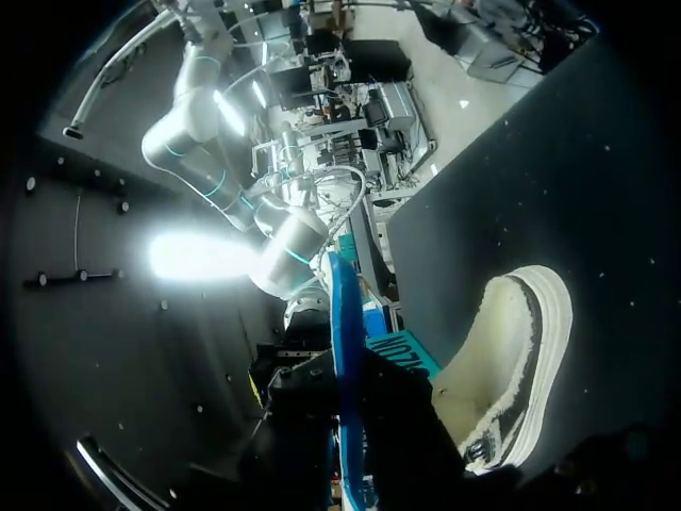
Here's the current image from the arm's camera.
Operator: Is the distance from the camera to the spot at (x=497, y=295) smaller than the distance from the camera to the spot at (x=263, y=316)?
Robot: Yes.
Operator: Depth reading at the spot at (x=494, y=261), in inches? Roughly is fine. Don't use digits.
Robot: Eight inches.
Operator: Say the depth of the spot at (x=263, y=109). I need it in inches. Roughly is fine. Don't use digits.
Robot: One hundred forty inches.
